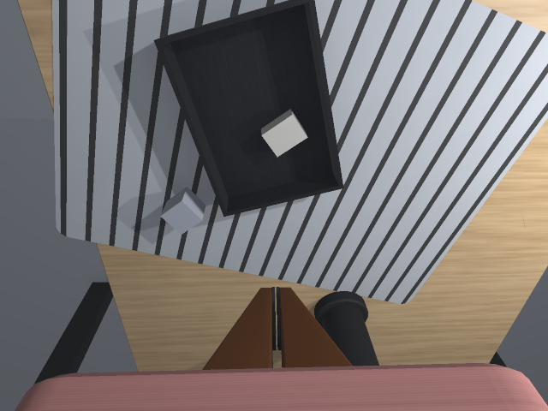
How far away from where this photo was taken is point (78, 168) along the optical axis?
0.41 meters

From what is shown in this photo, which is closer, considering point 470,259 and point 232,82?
point 232,82

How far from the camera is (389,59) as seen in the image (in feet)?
1.20

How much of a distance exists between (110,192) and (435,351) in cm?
65.6

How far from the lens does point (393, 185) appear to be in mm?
451

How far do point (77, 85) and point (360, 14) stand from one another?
12.30 inches

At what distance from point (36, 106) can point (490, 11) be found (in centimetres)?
147.9

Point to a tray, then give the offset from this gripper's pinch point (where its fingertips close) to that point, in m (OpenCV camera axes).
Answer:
(252, 94), offset (-0.026, -0.166, 0.225)

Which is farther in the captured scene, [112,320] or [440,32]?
[112,320]

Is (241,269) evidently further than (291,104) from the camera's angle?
Yes

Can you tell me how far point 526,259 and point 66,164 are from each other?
0.69 m

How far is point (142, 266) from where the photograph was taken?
0.51 metres

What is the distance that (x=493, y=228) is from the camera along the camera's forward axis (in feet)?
1.64

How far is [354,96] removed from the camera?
38.6 centimetres

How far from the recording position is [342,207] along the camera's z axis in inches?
18.36

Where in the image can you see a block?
(283,133)

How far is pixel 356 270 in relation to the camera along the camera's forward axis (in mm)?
530

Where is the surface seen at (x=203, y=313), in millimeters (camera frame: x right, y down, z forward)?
(-121, 185, 566)

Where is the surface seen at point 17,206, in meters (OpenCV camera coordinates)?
(-1.158, 0.006, 1.497)
